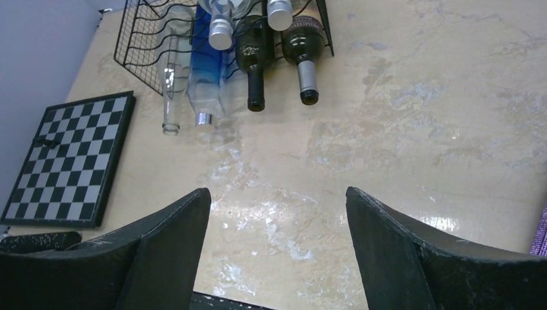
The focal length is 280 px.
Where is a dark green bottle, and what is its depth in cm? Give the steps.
Location: (255, 46)
Edge pixels: (237, 63), (273, 63)
Size in the image = 273 − 237 = 36 px
Actual size ≈ 6.5 cm
Distance from the camera = focal length × actual size / size in the image = 280 × 6.5 / 36 = 50.6 cm
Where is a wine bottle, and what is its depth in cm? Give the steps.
Location: (208, 66)
Edge pixels: (190, 69), (225, 69)
Size in the image = 225 − 190 = 35 px
Actual size ≈ 6.4 cm
Distance from the camera = focal length × actual size / size in the image = 280 × 6.4 / 35 = 51.2 cm
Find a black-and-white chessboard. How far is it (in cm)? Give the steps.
Location: (63, 184)
Edge pixels: (49, 225), (84, 100)
Size in the image = √((84 − 49)² + (225 − 100)²) = 130 px
Actual size ≈ 31.1 cm
Distance from the camera = focal length × actual size / size in the image = 280 × 31.1 / 130 = 67.0 cm
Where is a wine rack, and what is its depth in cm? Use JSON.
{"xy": [141, 14], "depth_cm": 79.6}
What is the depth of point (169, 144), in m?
0.578
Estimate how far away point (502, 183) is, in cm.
35.8
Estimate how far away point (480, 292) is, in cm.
5.3
